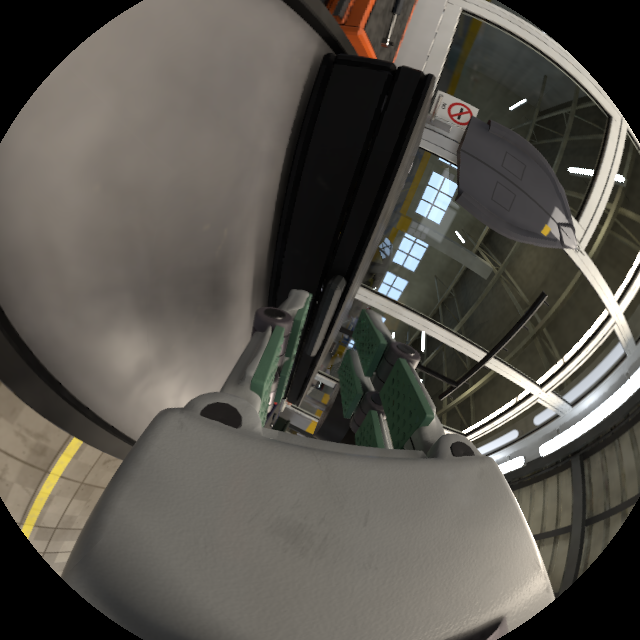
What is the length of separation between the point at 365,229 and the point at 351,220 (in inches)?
0.41

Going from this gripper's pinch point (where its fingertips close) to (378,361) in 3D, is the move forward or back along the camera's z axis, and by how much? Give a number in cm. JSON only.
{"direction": "back", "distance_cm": 3.0}

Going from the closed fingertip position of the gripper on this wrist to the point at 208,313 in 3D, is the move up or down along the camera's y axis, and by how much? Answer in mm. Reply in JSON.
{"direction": "up", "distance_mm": 21}

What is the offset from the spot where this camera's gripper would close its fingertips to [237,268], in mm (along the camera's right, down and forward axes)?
(-55, -49, 0)

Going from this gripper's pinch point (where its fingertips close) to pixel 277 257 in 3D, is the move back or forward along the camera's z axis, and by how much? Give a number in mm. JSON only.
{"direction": "forward", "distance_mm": 38}

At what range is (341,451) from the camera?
40mm

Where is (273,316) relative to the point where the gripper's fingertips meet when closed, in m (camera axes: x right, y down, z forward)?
(-0.021, -0.018, -0.045)

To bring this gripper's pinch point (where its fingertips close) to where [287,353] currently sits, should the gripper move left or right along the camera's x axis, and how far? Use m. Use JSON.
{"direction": "left", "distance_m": 0.018}

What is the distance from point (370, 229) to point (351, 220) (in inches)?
0.52

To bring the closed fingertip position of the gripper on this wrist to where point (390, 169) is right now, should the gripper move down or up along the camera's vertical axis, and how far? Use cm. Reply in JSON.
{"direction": "up", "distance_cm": 10.3}

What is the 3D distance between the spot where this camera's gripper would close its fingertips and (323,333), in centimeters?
4.7

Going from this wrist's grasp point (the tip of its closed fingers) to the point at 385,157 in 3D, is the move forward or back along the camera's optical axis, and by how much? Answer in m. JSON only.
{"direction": "back", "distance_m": 0.032}

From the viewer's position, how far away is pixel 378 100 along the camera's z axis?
0.075 meters

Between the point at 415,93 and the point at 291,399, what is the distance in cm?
34.6

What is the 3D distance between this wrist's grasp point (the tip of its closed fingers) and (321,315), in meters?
0.038

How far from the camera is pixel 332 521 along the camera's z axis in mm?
21

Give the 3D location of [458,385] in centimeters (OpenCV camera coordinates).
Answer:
(48.8, 23.1, 64.7)

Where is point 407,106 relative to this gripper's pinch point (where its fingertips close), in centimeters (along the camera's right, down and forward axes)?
(4.4, -13.2, -5.6)

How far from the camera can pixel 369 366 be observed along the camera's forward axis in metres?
0.100

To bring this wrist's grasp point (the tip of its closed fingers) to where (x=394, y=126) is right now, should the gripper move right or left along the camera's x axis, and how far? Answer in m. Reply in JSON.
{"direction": "right", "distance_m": 0.037}
